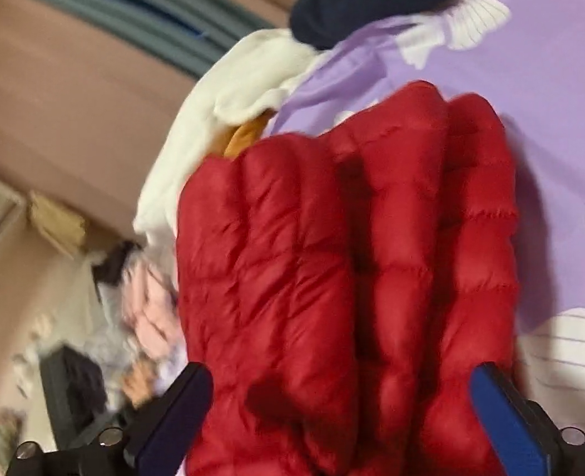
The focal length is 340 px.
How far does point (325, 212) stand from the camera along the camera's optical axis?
0.14 m

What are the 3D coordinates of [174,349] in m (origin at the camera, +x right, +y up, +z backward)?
(-0.295, -0.262, -0.782)

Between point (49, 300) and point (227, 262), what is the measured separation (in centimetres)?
191.9

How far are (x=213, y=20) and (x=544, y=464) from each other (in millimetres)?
1396

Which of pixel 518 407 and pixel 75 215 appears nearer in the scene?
pixel 518 407

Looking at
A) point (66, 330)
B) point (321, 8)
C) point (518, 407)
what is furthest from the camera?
point (66, 330)

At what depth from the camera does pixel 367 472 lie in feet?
0.33

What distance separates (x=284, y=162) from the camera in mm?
149

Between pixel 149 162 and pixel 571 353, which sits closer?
pixel 571 353

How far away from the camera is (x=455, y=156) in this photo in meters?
0.15

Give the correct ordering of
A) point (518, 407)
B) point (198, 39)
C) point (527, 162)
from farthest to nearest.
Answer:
point (198, 39), point (527, 162), point (518, 407)

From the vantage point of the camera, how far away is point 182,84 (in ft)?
4.19

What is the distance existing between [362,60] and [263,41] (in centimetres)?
32.9

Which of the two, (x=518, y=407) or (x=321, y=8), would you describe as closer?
(x=518, y=407)

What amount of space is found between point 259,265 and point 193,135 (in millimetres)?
557

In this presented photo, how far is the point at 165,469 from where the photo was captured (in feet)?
0.24

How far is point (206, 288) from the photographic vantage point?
0.557 ft

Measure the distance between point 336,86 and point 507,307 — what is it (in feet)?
1.36

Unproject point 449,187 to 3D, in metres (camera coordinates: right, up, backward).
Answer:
(0.070, 0.024, -0.144)

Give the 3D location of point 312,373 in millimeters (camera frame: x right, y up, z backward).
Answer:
(6, -47, -115)

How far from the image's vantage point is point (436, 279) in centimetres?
13.0

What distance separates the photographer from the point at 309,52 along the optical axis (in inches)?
20.86

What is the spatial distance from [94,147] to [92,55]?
46.1 cm
